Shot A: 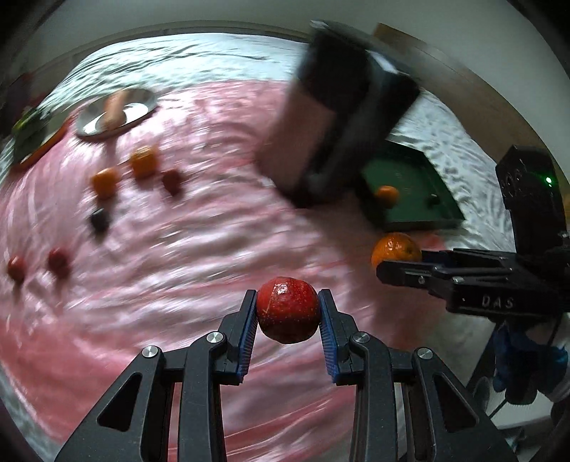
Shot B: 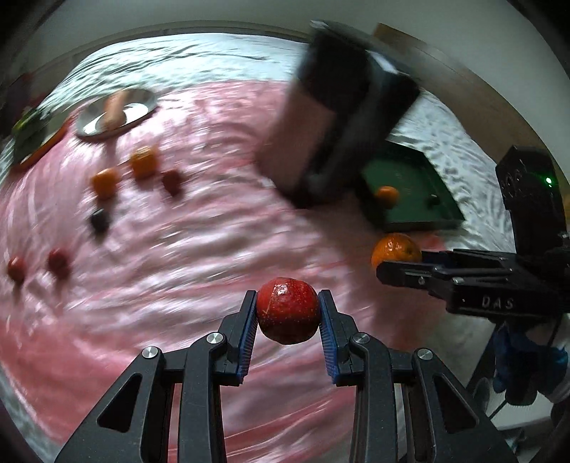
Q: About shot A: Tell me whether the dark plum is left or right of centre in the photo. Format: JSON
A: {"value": "left"}
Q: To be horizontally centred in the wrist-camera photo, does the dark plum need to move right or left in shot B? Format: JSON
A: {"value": "right"}
